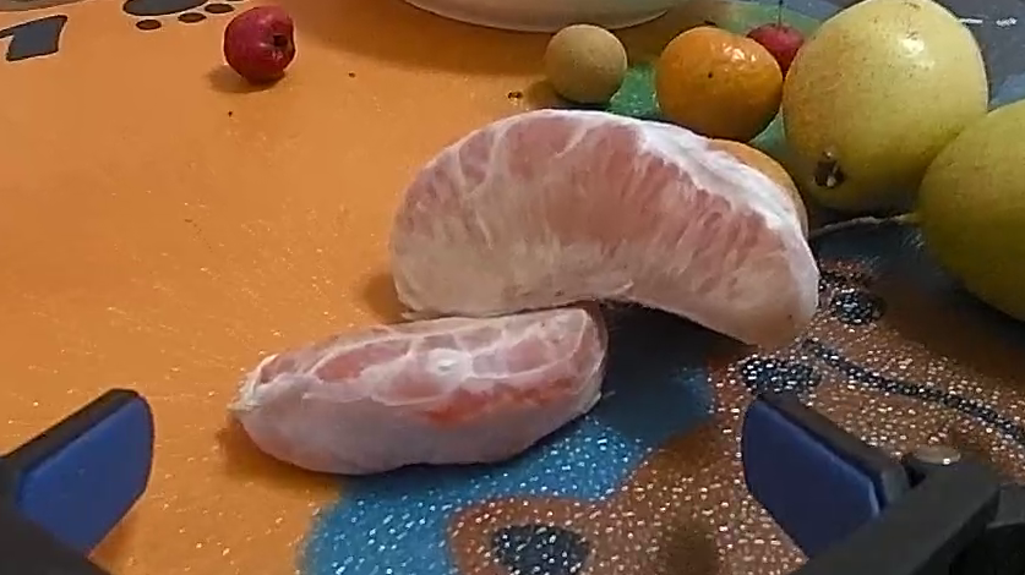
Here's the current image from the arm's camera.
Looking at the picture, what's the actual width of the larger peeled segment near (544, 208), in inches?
1.5
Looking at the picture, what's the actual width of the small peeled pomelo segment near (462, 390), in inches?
1.0
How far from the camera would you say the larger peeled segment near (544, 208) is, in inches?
7.3
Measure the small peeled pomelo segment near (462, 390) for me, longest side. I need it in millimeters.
71
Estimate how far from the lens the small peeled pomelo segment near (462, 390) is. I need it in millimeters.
156
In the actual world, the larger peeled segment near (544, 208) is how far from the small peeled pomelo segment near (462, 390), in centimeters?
4.6
